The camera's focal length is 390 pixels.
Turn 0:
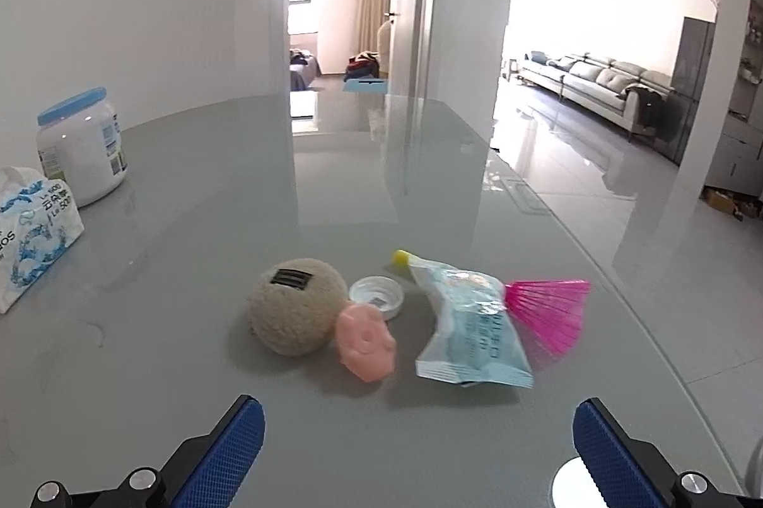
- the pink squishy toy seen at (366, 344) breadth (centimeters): 3.7
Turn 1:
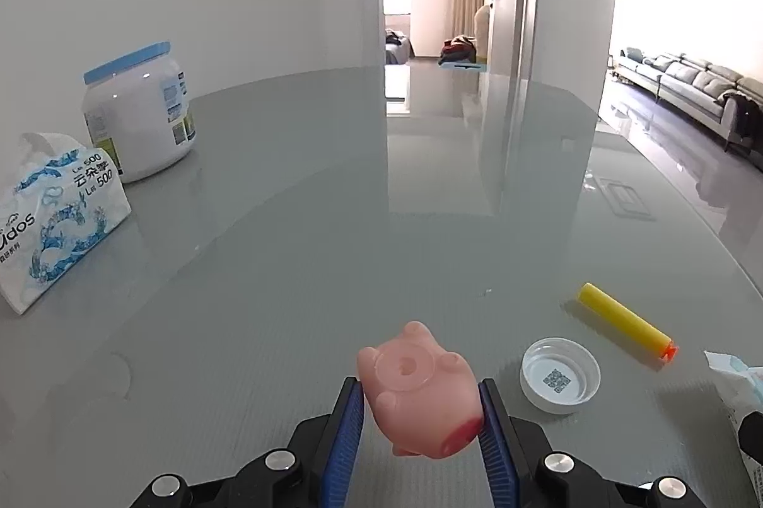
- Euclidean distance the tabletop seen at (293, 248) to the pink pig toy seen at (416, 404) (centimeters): 19.7
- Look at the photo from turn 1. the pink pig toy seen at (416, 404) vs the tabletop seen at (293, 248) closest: pink pig toy
